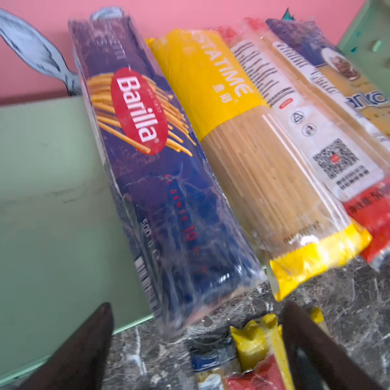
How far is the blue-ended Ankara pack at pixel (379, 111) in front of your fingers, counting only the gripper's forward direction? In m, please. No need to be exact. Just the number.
0.16
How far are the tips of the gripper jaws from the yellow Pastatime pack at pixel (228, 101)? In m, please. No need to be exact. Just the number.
0.15
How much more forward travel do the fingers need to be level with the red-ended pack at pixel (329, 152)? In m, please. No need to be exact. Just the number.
0.11
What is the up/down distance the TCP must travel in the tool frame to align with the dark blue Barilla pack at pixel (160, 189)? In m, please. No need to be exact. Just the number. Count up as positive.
+0.03
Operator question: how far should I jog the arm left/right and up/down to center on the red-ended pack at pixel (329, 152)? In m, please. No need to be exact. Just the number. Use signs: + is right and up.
(+0.11, +0.03)
